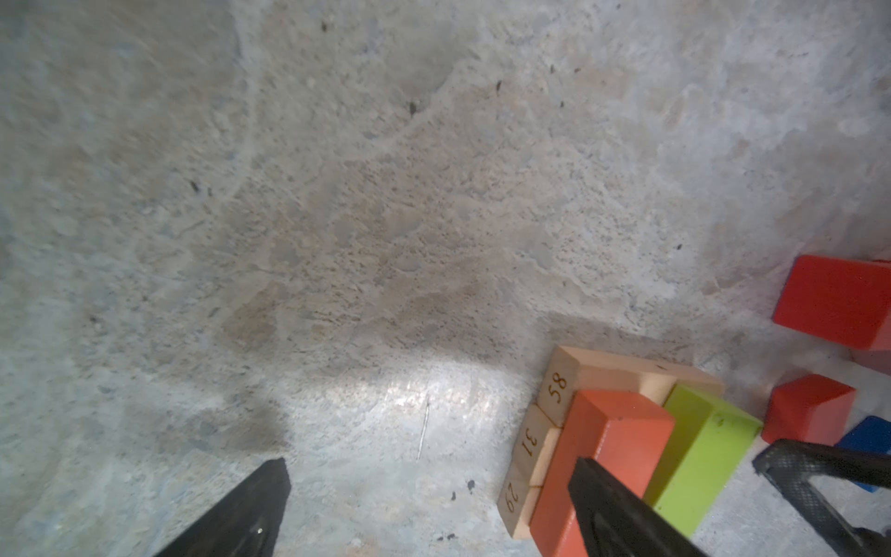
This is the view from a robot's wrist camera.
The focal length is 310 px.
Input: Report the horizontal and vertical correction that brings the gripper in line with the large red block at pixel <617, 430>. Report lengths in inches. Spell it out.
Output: two inches to the right, then zero inches up
